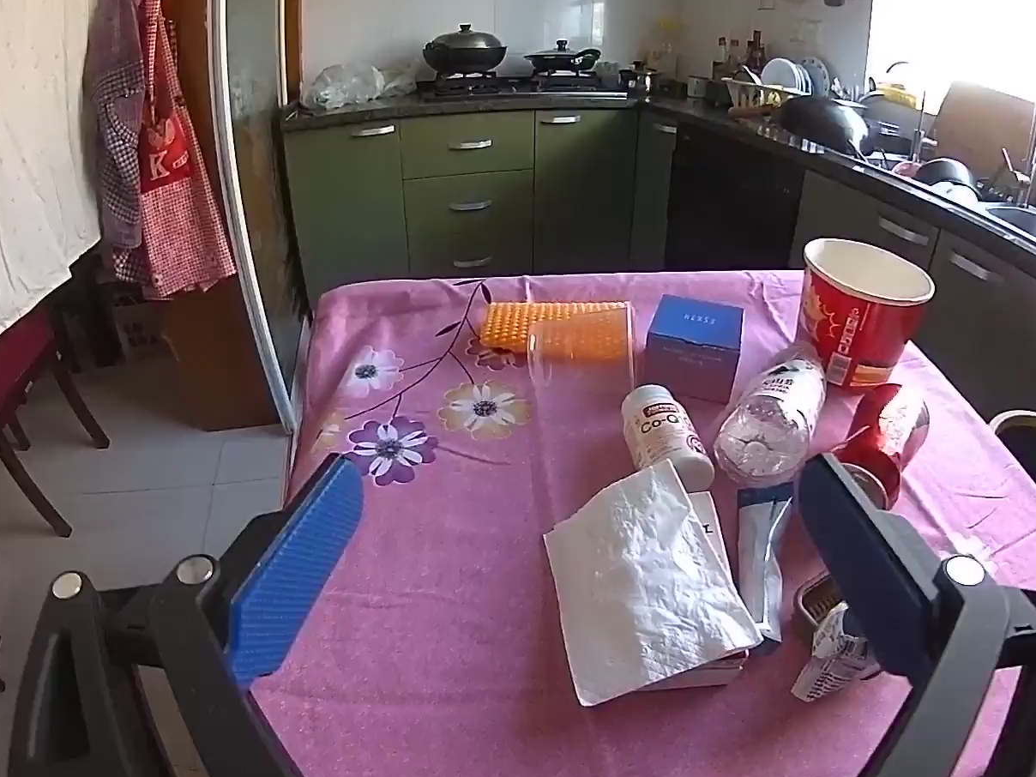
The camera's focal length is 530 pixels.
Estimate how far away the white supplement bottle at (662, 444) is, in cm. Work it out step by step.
Actual span ≈ 4.6 cm
Edge pixels: (632, 460), (695, 427)
Span in pixels = sqrt((695 - 632)^2 + (460 - 427)^2) = 71 px
Distance from the camera = focal length * actual span / span in pixels = 530 * 4.6 / 71 = 34.3 cm
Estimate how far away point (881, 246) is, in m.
0.97
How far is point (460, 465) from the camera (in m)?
0.36
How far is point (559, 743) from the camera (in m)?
0.19
